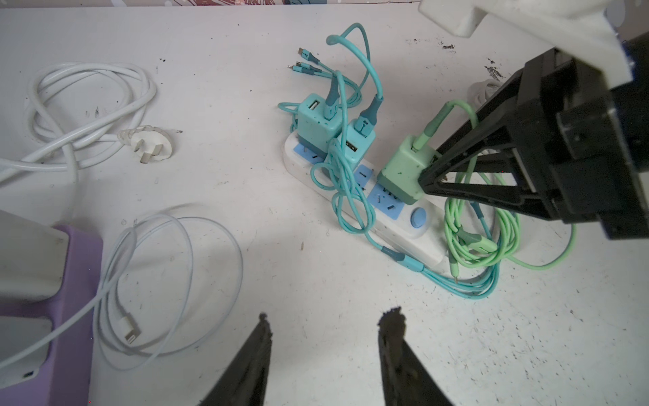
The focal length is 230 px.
The real-world distance between point (397, 336) and point (60, 93) is approximately 0.42 metres.
The real-world distance between point (164, 366) and point (378, 291) is approximately 0.18 metres.
The real-world distance between point (293, 336) and point (227, 375) is approximately 0.14 metres.
